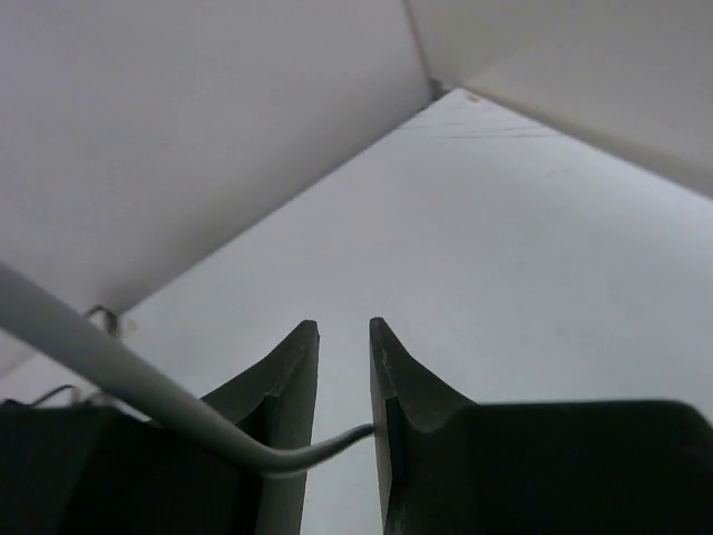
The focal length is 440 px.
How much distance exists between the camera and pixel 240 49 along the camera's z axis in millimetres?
666

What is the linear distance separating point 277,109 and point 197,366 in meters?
0.437

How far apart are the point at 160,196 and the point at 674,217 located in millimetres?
713

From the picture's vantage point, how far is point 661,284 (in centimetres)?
39.2

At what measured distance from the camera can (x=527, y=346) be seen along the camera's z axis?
0.409 m

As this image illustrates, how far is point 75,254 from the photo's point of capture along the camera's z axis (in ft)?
2.361

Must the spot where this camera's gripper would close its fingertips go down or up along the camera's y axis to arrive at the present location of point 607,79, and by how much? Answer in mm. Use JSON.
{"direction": "up", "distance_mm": 223}

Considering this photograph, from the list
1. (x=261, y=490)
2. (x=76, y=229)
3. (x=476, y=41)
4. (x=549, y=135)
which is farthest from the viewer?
(x=76, y=229)

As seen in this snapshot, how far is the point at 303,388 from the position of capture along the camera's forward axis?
0.122 meters

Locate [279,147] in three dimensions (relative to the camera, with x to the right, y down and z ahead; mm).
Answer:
(-141, -217, 778)

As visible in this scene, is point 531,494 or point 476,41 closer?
point 531,494

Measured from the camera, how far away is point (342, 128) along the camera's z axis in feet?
2.671

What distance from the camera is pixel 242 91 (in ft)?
2.300

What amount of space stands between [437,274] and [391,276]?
5.8cm

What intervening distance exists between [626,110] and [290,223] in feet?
1.540

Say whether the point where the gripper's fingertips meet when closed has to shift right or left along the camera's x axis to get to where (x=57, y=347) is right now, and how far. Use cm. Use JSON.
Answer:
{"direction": "left", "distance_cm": 2.6}

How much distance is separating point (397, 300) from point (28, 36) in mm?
569

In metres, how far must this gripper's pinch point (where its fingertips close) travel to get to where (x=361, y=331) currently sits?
0.356

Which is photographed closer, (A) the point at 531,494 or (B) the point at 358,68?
(A) the point at 531,494

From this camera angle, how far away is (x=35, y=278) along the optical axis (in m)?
0.712

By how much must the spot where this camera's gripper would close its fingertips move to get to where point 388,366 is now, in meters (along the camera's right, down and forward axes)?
(0.012, 0.002, -0.049)

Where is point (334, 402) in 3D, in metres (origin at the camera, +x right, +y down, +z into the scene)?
(-0.025, 0.137, 0.455)

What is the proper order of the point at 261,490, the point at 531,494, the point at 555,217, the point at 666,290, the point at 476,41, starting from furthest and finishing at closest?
the point at 476,41 > the point at 555,217 > the point at 666,290 > the point at 261,490 > the point at 531,494

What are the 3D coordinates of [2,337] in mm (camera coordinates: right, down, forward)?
(-604, 113, 739)

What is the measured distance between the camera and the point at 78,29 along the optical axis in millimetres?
569

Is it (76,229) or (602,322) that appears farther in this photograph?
(76,229)

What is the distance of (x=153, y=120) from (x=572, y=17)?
57.7cm
